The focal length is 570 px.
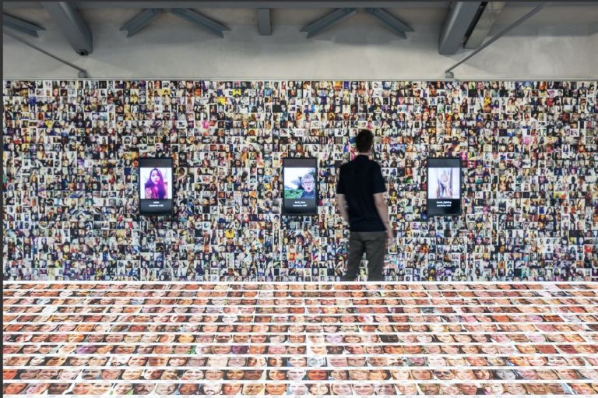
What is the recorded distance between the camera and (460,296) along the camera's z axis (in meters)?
1.65

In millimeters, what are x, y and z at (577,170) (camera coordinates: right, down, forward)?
(3809, -394, 7746)

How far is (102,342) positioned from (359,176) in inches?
140

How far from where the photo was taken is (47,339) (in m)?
1.35

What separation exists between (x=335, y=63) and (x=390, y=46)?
777 mm

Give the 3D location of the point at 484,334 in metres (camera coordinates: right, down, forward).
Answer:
(0.46, 0.33, 1.40)

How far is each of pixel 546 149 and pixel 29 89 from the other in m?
7.09

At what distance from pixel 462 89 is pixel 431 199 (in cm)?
156

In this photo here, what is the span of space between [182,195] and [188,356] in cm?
662

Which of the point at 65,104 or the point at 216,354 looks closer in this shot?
the point at 216,354

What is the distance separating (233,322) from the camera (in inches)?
58.1

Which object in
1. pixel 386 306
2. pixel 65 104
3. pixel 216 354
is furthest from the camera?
pixel 65 104

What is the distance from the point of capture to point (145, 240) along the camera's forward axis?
25.6 feet

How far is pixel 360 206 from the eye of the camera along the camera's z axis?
474 centimetres

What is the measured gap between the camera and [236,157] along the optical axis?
25.3 ft

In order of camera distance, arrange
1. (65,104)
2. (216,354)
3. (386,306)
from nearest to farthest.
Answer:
(216,354)
(386,306)
(65,104)

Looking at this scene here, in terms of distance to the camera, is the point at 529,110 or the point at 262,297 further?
the point at 529,110

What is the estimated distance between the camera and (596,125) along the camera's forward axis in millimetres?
7742

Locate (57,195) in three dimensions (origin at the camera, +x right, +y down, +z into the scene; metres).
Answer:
(-3.32, -0.04, 7.78)

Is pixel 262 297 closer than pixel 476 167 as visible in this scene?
Yes

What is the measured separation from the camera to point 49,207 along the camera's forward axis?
779 centimetres

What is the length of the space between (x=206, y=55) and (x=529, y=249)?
5.16 metres

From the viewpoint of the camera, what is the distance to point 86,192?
7766 mm
